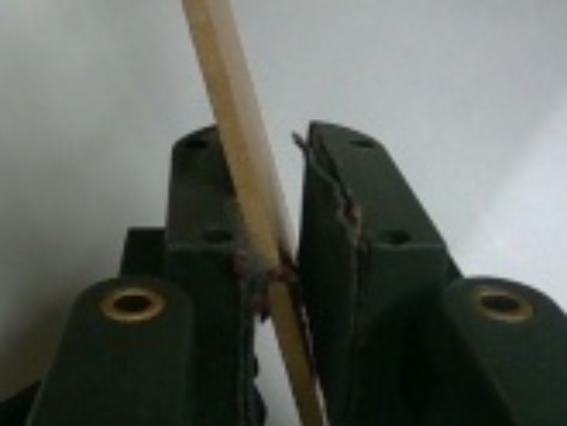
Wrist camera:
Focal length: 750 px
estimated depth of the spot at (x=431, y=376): 3.1 in
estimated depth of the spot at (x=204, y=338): 3.2 in
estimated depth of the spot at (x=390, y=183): 3.6 in
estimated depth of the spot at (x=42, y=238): 6.6 in
